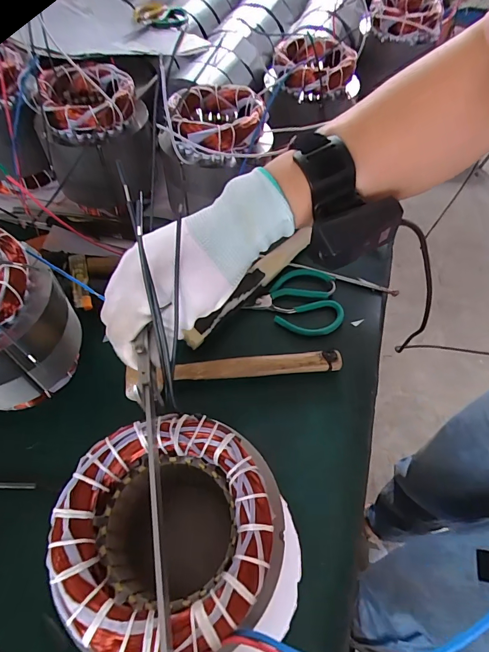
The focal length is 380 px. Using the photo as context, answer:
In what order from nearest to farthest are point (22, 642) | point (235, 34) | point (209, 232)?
point (209, 232) → point (22, 642) → point (235, 34)

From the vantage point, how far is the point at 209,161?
49.3cm

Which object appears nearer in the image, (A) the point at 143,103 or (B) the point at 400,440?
(A) the point at 143,103

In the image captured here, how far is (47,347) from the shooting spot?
42.0 centimetres

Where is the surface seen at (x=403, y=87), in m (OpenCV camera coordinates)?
(0.114, -0.170, 0.268)

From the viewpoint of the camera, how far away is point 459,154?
0.279m

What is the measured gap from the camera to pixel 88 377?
1.592ft

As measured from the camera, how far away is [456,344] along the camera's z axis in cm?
149.5

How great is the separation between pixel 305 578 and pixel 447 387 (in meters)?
1.132

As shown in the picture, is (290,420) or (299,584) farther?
(290,420)

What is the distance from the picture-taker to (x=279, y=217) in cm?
26.4

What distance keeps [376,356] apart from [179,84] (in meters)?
0.513

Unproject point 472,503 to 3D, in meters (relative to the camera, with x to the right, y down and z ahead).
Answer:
(0.355, 0.277, 0.585)

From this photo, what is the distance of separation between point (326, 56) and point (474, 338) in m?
1.267

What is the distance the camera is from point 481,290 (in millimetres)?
1729

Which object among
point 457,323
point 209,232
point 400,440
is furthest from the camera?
point 457,323

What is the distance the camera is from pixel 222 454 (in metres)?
0.251

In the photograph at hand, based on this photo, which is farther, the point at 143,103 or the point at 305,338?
the point at 143,103

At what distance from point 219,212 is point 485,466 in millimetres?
504

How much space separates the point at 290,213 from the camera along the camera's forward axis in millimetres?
264

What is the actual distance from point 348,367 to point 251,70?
624 millimetres

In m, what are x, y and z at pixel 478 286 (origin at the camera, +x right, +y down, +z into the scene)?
(1.074, -0.182, 1.724)

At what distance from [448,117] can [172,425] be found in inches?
11.52
